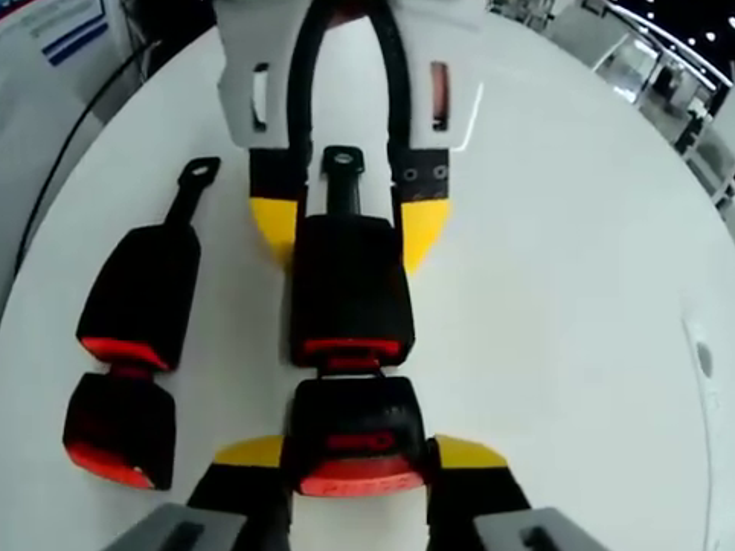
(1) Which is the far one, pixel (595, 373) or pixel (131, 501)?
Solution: pixel (595, 373)
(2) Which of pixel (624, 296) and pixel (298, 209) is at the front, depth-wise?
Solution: pixel (298, 209)
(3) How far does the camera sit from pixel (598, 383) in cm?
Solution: 15.2
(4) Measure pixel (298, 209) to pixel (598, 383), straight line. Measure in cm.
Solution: 19.6
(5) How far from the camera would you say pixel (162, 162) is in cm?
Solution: 20.3
